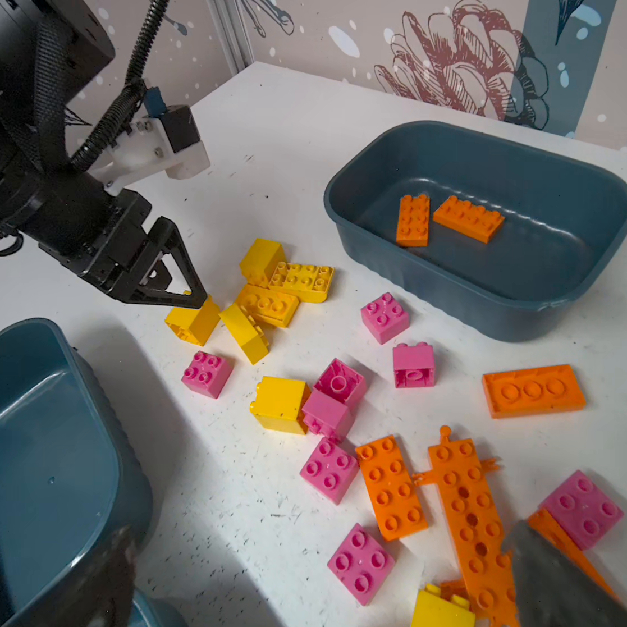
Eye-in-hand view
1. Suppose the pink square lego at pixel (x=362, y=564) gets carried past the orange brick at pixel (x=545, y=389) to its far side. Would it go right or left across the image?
Right.
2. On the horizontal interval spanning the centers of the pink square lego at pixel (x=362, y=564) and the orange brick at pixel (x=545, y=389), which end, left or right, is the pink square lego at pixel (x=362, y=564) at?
Left.
